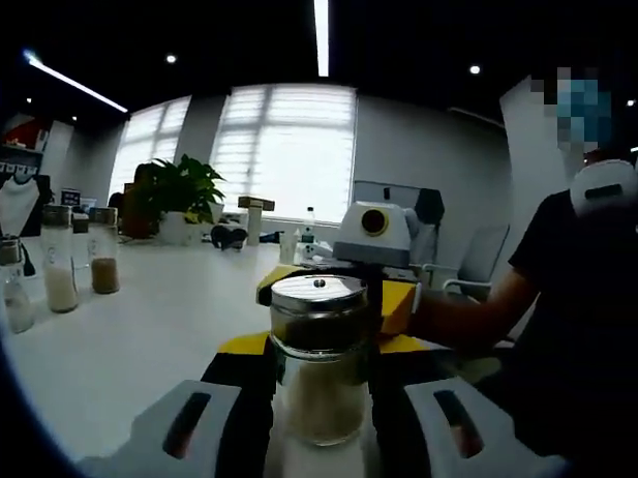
distant one of the spot at pixel (x=460, y=241), the spot at pixel (x=194, y=304):
spot at pixel (x=460, y=241)
sensor-to-spot at pixel (x=360, y=145) distance (millimeters):
2373
lens-to-spot at pixel (x=175, y=276) distance (millimeters):
365
sensor-to-spot at pixel (x=166, y=304) distance (millimeters):
234
the spot at pixel (x=321, y=402) camera depth (millimeters):
81
the spot at pixel (x=175, y=112) depth value (millimeters):
2540
est. distance the spot at pixel (x=175, y=112) to the spot at pixel (x=321, y=402) (millimeters):
4038
